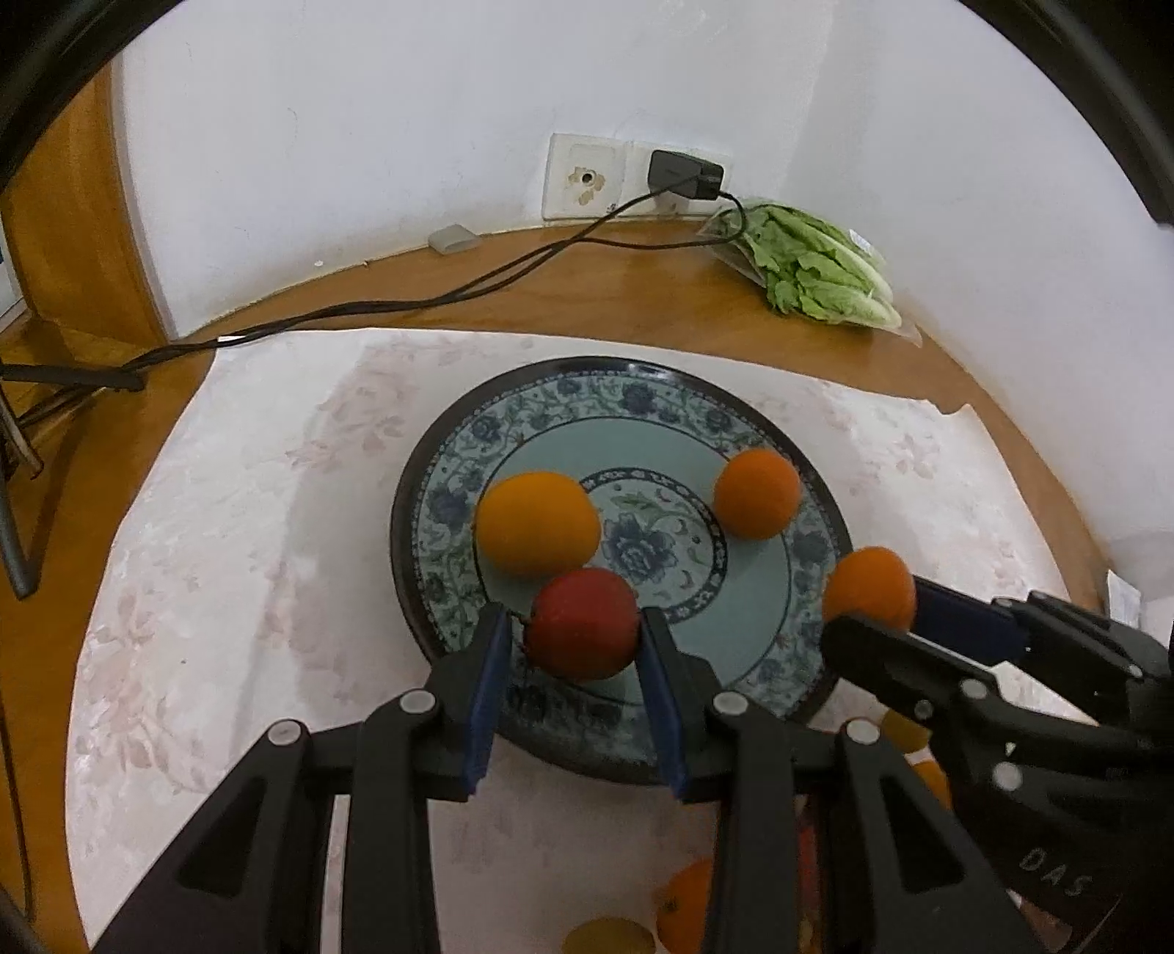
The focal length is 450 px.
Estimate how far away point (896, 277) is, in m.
0.434
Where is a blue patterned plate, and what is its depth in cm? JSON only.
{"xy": [632, 396], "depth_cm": 20.5}
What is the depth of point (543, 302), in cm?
27.4
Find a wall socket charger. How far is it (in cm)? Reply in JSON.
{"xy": [687, 172], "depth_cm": 33.2}
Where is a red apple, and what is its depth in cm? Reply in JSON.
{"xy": [584, 624], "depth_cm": 10.7}
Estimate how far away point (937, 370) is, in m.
0.362
